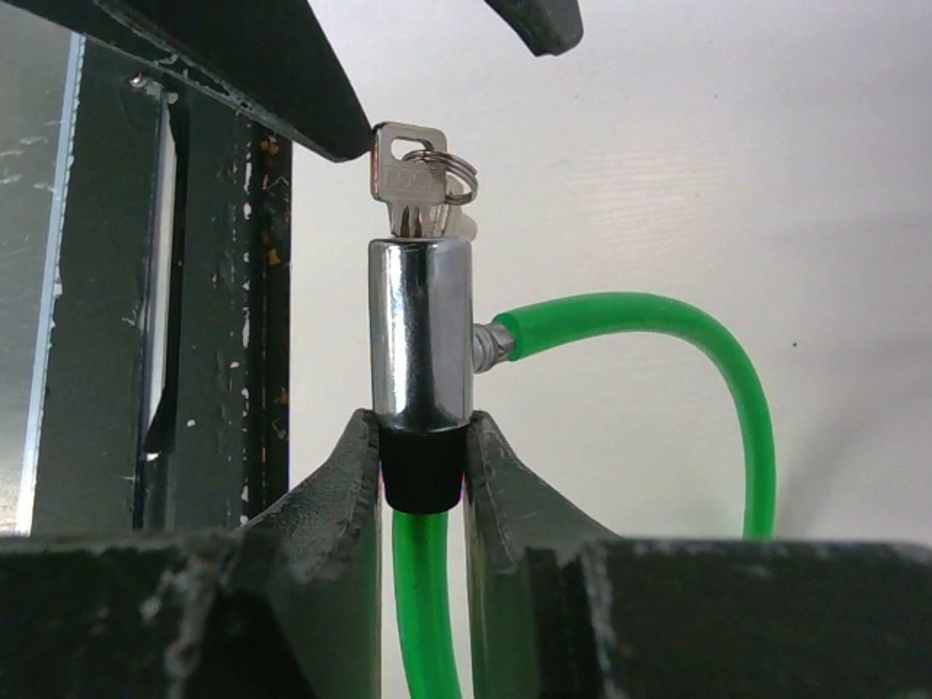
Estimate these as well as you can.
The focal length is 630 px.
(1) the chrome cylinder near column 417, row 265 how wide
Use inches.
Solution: 0.8 in.
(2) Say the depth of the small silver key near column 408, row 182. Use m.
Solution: 0.129 m.
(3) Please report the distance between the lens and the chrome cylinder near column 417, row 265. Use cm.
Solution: 12.0 cm.
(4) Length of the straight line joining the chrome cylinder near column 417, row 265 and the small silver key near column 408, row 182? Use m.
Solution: 0.021 m.
